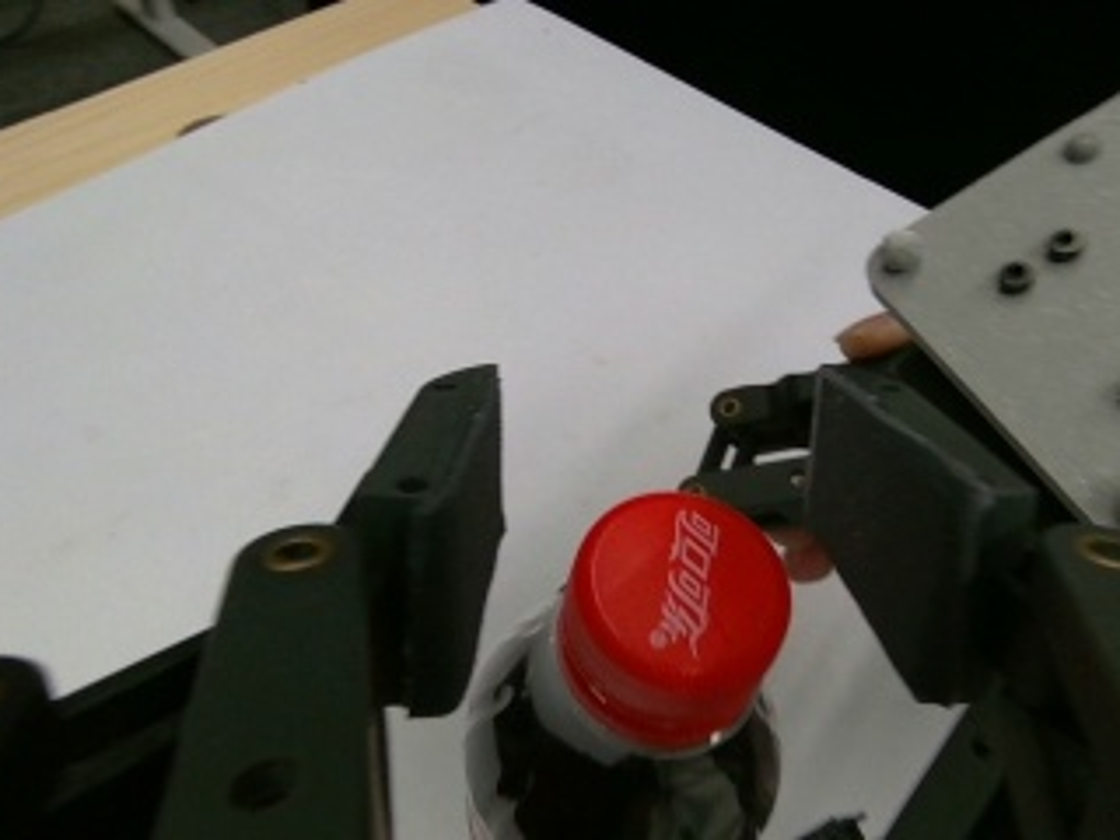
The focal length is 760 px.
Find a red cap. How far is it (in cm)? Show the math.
Pixel: (673, 614)
Opposite edges: (614, 729), (726, 504)
Size in the image = sqrt((726 - 614)^2 + (729 - 504)^2) = 251 px
Actual size ≈ 3.6 cm
Depth = focal length * actual size / size in the image = 760 * 3.6 / 251 = 10.9 cm
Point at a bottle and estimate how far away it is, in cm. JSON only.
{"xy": [624, 750], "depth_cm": 11.4}
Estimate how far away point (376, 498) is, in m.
0.08
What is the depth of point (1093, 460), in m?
0.09
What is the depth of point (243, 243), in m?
0.38
